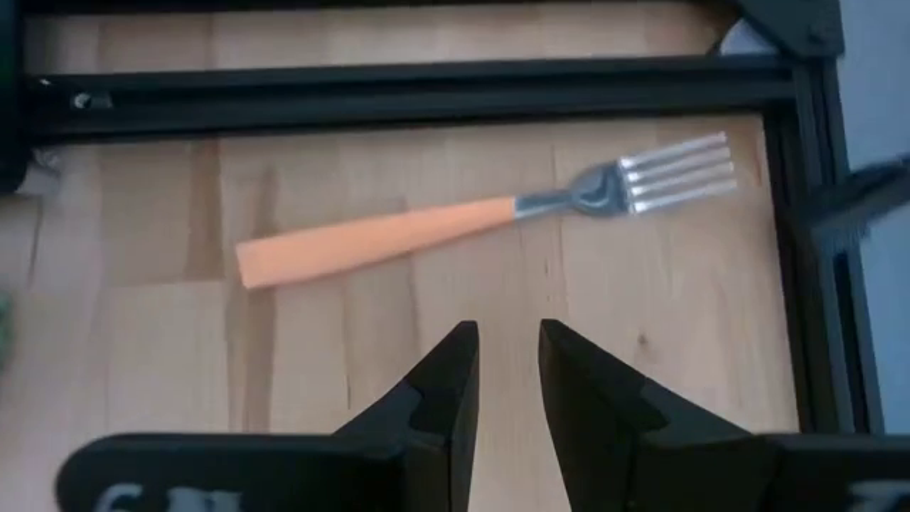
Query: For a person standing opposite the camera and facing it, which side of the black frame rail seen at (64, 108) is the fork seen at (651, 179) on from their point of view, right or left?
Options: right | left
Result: left
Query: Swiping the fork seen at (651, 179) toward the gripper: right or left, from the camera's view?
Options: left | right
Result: left
